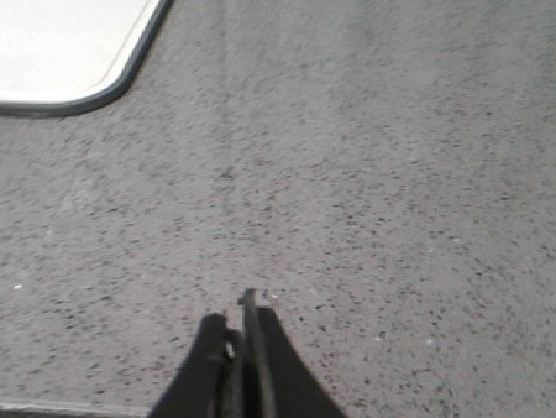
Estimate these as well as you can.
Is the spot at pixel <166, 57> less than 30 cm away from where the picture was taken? No.
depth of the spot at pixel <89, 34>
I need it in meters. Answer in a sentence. The estimated depth of the spot at pixel <89, 34> from the camera is 0.446 m.
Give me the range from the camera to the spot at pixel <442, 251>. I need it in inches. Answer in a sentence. Measured from the camera, the spot at pixel <442, 251> is 11.5 in away.
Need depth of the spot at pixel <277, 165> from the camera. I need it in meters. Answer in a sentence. Measured from the camera, the spot at pixel <277, 165> is 0.340 m away.
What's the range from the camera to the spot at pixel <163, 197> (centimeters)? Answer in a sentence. The spot at pixel <163, 197> lies at roughly 31.7 cm from the camera.
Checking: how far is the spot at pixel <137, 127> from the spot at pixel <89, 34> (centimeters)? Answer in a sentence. The 3D distance between the spot at pixel <137, 127> and the spot at pixel <89, 34> comes to 12.7 cm.
